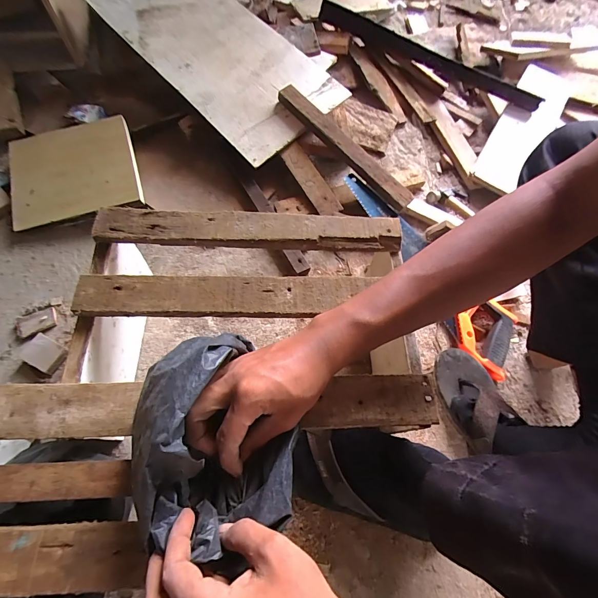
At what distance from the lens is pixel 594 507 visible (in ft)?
0.522

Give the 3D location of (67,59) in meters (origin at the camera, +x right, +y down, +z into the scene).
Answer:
(-0.526, -0.543, 0.746)

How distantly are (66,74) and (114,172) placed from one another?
0.370 metres

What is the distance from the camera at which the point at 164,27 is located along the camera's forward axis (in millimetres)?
683

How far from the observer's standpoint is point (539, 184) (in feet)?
0.928

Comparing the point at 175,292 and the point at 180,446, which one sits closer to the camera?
the point at 180,446

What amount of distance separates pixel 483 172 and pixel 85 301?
0.799 metres

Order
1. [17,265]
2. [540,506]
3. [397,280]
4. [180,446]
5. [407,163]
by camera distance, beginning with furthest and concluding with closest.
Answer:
[407,163], [17,265], [397,280], [180,446], [540,506]

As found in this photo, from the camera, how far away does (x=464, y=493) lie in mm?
212

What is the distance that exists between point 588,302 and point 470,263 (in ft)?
0.751

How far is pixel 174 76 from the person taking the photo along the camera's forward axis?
2.102ft

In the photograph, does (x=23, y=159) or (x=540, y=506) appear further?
(x=23, y=159)

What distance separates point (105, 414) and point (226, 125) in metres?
0.542

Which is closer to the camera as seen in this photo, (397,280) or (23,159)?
(397,280)

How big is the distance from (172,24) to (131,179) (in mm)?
374

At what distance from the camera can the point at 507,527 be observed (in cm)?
17.6

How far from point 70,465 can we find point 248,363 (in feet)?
0.625

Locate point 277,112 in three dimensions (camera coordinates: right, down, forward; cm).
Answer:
(-4.3, -37.1, 65.4)

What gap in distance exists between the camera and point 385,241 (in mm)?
422

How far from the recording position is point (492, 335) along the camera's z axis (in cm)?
56.4

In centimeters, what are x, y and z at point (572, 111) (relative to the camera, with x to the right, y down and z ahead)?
(66.5, -45.7, 79.8)

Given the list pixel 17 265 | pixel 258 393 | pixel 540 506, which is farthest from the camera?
pixel 17 265

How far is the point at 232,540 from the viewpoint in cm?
24.3
